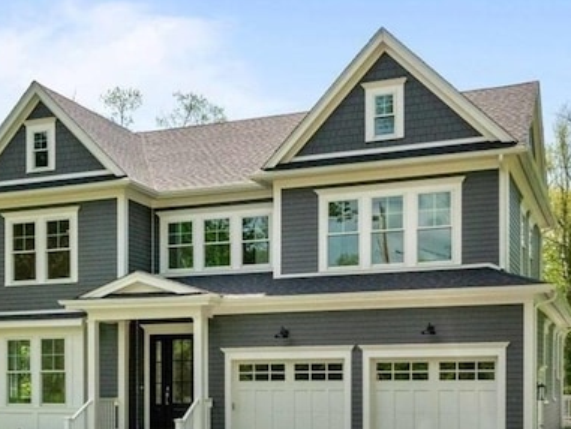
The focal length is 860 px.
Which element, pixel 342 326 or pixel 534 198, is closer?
pixel 342 326

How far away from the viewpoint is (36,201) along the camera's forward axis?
20.3 m

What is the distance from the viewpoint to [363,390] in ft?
53.8

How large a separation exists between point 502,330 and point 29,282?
11.0 meters

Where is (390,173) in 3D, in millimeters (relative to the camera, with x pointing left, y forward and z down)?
(-2134, 17562, -837)

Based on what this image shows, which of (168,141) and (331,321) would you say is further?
(168,141)

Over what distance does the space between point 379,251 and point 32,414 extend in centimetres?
869

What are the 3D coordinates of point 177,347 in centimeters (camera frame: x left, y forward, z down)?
(242, 1925, 297)

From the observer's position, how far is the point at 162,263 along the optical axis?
66.6ft

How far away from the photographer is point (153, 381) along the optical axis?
63.0 feet

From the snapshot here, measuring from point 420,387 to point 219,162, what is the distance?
7621mm

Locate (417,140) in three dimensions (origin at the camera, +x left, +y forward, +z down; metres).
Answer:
(-2.67, 17.47, -1.50)

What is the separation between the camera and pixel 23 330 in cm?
1970

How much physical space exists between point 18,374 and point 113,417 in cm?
277

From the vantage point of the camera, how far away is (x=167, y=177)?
816 inches

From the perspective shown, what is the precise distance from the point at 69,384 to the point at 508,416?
9.52 metres

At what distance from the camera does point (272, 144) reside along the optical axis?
21029 millimetres

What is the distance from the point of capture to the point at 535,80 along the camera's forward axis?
2038cm

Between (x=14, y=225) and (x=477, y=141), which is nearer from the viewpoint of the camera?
(x=477, y=141)

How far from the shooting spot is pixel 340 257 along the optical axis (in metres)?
17.8

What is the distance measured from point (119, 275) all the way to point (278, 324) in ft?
13.3
